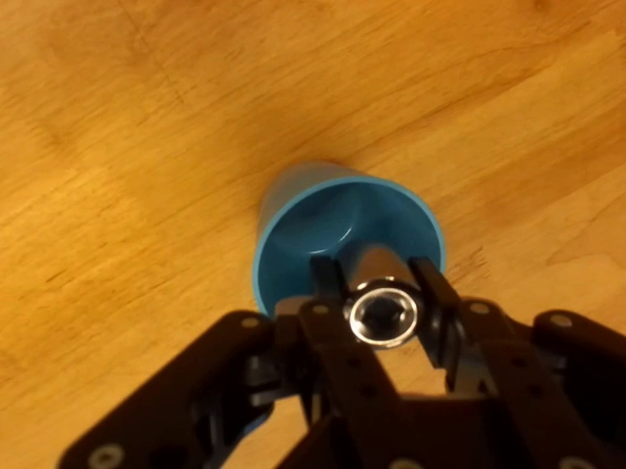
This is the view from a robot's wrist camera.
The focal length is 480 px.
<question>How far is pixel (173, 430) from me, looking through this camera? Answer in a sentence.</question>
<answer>Pixel (173, 430) sits about 3.3 in away.</answer>
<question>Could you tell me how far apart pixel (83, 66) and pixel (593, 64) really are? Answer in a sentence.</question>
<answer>It's about 10.3 in.</answer>
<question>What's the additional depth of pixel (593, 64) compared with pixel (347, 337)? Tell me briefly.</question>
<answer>Just about 5.9 in.</answer>
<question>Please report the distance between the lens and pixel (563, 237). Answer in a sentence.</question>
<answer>The camera is 11.8 in from pixel (563, 237).</answer>
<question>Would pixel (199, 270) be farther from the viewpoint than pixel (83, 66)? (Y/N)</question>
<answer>Y</answer>
